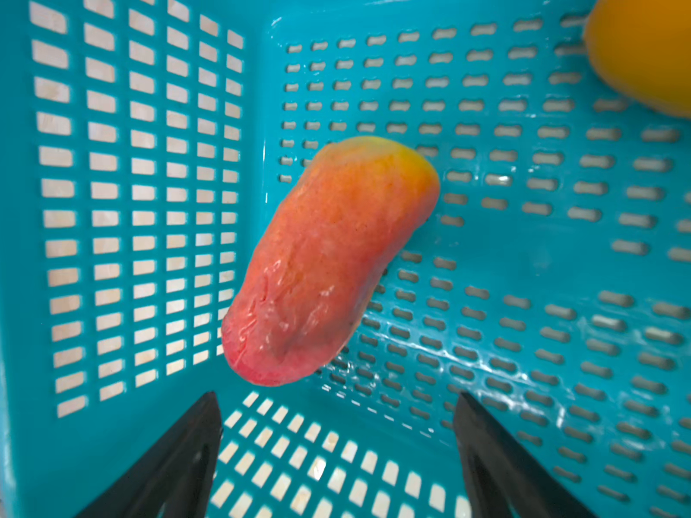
### With an aperture of 2 cm, is the gripper wide enough for the mango?
(A) No (B) Yes
(A) No

### Which direction in the image, down or up, should the mango be moved toward the yellow fruit near 676,63?
(A) down (B) up
(B) up

### Across the image, toward the mango, which way does the basket near 5,225 need to go? Left or right?
(A) left (B) right
(B) right

### The yellow fruit near 676,63 is the destination. Which way should the mango be pushed: left or right?
(A) left (B) right
(B) right

